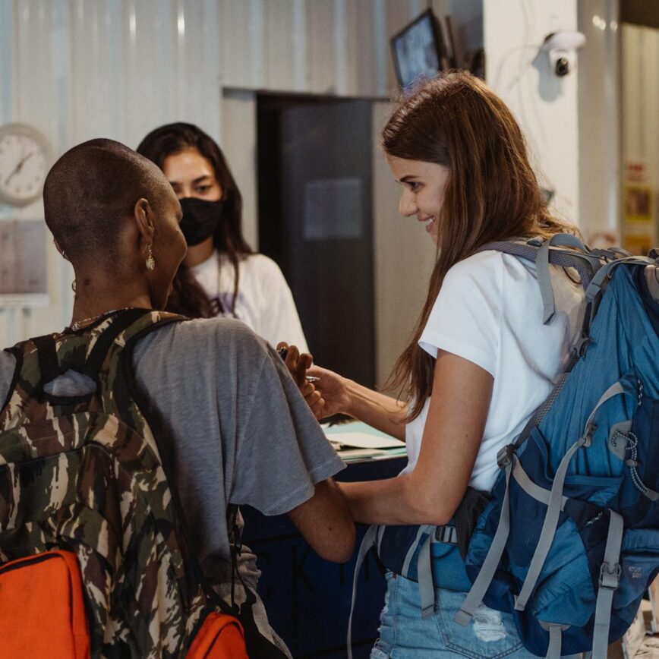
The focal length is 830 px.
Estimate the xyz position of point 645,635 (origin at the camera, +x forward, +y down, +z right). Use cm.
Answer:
(208, 77, 79)

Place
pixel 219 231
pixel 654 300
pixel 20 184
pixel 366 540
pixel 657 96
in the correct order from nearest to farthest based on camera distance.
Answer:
1. pixel 654 300
2. pixel 366 540
3. pixel 219 231
4. pixel 20 184
5. pixel 657 96

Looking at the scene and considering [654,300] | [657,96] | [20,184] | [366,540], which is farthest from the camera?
[657,96]

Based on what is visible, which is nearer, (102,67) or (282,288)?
(282,288)

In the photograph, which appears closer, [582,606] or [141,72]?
[582,606]

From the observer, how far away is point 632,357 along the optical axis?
4.07ft

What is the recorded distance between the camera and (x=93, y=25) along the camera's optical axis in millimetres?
3848

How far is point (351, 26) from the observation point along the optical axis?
434 cm

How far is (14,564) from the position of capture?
107 cm

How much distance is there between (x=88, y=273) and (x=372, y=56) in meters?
3.45

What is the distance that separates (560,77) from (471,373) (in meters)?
3.04

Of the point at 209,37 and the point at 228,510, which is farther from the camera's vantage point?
the point at 209,37

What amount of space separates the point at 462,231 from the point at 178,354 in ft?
1.78

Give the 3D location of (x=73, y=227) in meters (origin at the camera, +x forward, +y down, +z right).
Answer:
(1.27, -0.16, -0.39)

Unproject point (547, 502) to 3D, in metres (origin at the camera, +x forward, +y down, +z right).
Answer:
(1.25, 0.26, 0.33)

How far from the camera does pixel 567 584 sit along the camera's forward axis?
1253 mm

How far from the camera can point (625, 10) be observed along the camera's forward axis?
497 cm

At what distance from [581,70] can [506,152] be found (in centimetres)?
359

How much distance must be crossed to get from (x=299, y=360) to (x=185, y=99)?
2.64m

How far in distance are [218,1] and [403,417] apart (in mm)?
2941

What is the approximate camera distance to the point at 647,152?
5.15 m

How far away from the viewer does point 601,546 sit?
1.24 metres

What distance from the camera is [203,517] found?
1.22m
